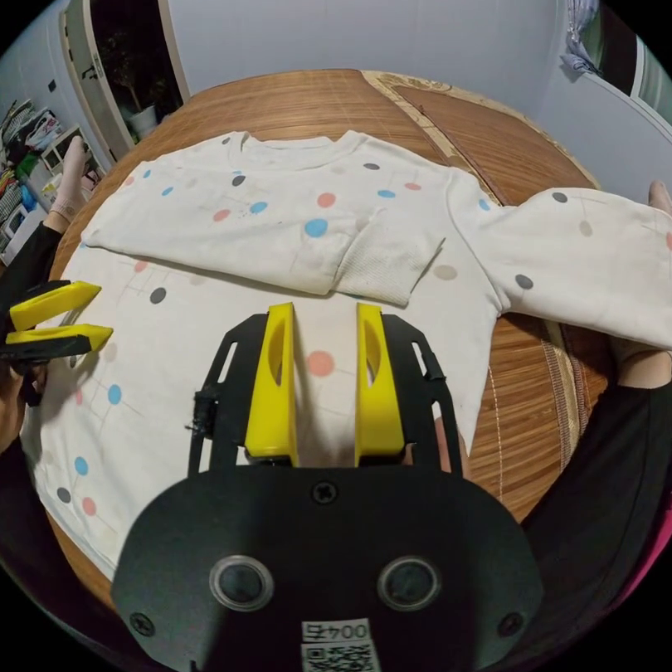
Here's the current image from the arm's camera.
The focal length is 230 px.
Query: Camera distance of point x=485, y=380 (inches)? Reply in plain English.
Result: In this image, the depth of point x=485, y=380 is roughly 6.3 in.
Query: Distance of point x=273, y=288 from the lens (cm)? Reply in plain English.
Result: In camera coordinates, point x=273, y=288 has a depth of 19.3 cm.
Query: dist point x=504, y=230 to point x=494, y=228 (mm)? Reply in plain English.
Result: The actual distance between point x=504, y=230 and point x=494, y=228 is close to 12 mm.
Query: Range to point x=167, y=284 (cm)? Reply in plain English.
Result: Point x=167, y=284 appears at a camera distance of 19.5 cm.
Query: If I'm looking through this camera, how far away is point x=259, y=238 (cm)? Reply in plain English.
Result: The z-distance from the camera to point x=259, y=238 is 20.0 cm.
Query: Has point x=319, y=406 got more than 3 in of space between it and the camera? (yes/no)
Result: yes
